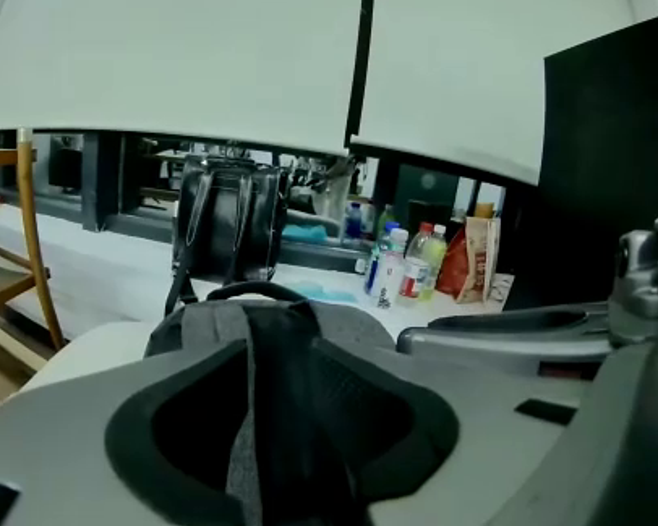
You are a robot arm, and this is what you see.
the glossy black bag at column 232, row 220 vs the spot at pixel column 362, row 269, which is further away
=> The spot at pixel column 362, row 269.
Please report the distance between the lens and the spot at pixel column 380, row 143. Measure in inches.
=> 22.9 in.
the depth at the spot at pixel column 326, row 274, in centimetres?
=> 75.5 cm.
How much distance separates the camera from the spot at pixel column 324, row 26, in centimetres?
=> 44.5 cm.
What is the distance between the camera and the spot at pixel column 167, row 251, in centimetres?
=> 64.4 cm.
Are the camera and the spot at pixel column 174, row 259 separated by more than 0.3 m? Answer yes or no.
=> Yes.
